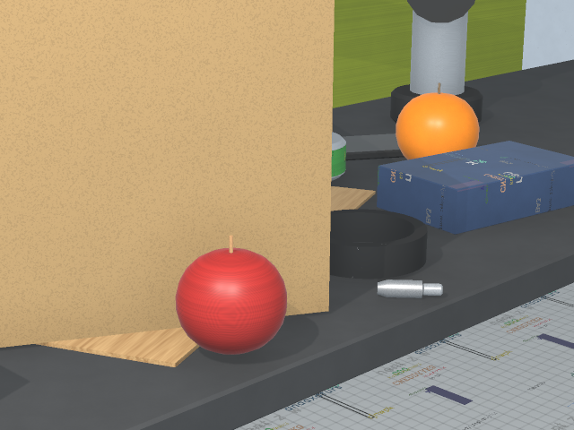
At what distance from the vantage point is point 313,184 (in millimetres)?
763

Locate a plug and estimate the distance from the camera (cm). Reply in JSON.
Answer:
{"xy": [407, 288], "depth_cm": 81.7}

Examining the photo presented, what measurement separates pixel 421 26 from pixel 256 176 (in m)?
0.63

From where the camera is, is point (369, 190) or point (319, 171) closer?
point (319, 171)

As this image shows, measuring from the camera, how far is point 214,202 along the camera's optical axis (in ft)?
2.45

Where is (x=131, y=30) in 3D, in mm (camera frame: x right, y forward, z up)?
(-91, 700, 108)

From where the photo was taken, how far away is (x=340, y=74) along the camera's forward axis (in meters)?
1.98

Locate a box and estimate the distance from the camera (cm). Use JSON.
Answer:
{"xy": [477, 185], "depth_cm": 96.3}

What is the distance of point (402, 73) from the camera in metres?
2.09

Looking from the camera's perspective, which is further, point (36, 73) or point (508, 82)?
point (508, 82)

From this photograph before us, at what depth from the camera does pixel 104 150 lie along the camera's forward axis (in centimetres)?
71.5

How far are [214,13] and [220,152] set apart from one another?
85mm

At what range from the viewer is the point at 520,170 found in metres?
1.01

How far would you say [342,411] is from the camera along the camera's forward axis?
2.02 m

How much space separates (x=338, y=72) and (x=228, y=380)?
132.8 centimetres

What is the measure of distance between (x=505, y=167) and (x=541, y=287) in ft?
0.51

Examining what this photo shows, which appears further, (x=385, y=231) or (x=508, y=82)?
(x=508, y=82)

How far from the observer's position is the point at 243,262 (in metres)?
0.70

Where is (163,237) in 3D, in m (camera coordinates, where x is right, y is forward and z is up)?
(-0.076, 0.742, -0.014)
